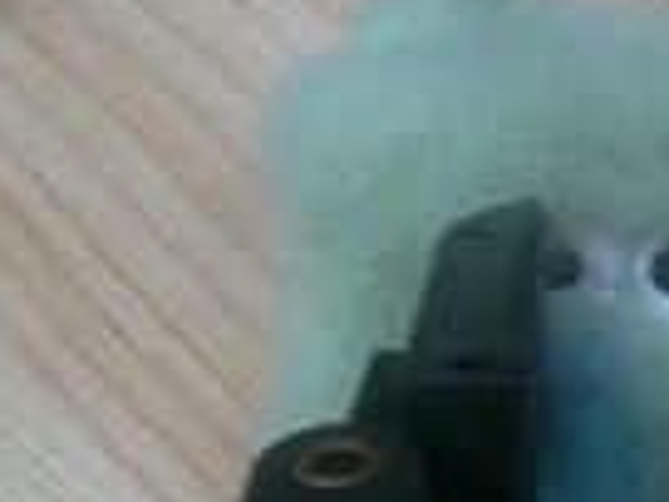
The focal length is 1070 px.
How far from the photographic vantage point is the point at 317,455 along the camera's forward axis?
72 mm

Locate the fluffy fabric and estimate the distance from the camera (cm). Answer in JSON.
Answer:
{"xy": [597, 105], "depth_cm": 10.4}

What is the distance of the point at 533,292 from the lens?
0.270ft

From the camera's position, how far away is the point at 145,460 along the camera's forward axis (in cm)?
12.2

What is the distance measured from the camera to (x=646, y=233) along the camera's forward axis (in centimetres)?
9.1

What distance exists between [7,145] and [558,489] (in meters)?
0.09

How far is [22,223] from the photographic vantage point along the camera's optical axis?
0.14 meters

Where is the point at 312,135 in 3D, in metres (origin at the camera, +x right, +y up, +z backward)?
(-0.001, 0.010, -0.099)

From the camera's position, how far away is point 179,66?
14.6cm

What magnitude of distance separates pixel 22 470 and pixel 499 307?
68 millimetres

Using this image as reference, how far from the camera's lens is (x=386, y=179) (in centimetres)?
9.7

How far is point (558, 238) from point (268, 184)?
4.9 centimetres

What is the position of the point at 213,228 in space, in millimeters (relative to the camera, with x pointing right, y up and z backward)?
(-14, 3, -133)

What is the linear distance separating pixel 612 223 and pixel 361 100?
2.5 cm

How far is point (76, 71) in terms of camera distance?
0.15 m
